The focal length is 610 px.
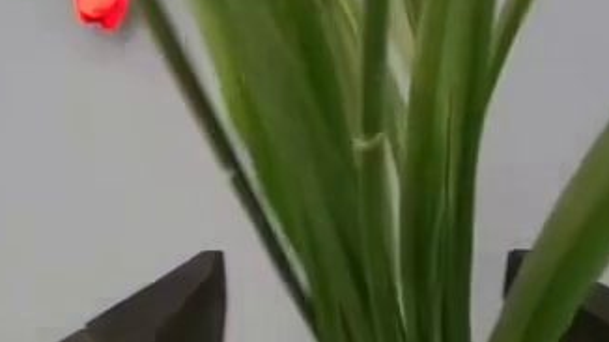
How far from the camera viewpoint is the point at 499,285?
1.005ft

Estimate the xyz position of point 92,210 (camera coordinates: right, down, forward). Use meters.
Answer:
(-0.116, 0.022, 0.332)

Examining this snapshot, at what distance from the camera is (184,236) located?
1.066 ft

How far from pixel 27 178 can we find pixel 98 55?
0.081 metres

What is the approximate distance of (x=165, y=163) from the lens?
1.099 ft

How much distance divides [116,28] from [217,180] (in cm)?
11.1

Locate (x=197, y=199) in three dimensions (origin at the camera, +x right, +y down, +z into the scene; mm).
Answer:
(-58, 15, 329)

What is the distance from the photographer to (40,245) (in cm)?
32.9

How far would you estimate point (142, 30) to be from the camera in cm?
35.4

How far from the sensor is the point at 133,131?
341 millimetres

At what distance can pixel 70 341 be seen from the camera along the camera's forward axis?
7.2cm

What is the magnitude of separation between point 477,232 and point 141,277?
178 millimetres

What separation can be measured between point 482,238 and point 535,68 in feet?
0.325

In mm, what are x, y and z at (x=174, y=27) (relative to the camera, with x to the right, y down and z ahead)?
(-75, -84, 353)

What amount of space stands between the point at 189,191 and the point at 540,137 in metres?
0.191

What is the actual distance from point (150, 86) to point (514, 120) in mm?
203

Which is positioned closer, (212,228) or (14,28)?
(212,228)

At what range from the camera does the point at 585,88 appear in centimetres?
32.5

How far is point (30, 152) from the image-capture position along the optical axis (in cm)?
34.2
